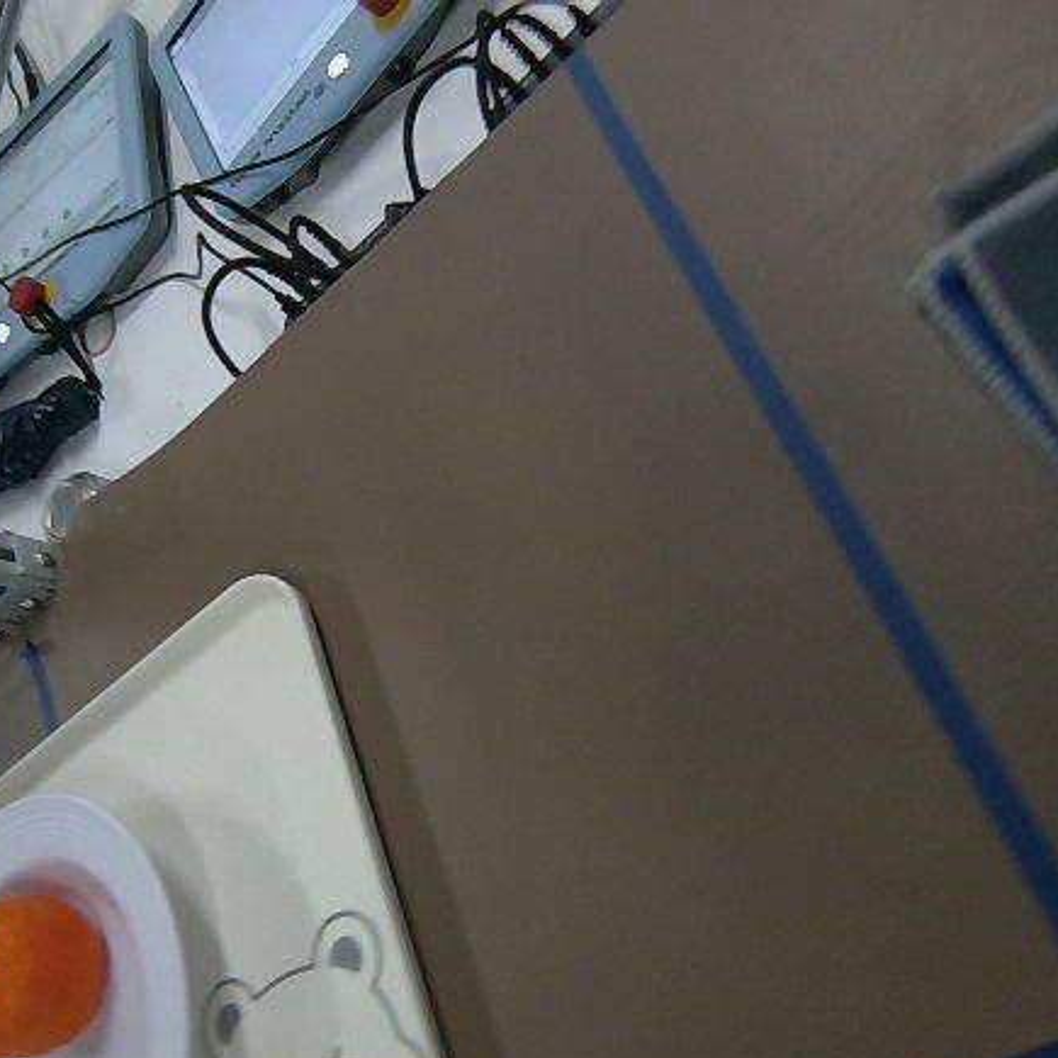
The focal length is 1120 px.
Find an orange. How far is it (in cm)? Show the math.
Pixel: (25, 974)
Endpoints: (24, 896), (24, 1056)
Size in the image = 1056 - 896 = 160 px
Real size: about 6.8 cm
Distance = focal length * real size / size in the image = 1120 * 6.8 / 160 = 47.6 cm
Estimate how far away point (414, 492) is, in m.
0.47
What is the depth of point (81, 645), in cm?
58.8
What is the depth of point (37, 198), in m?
0.89
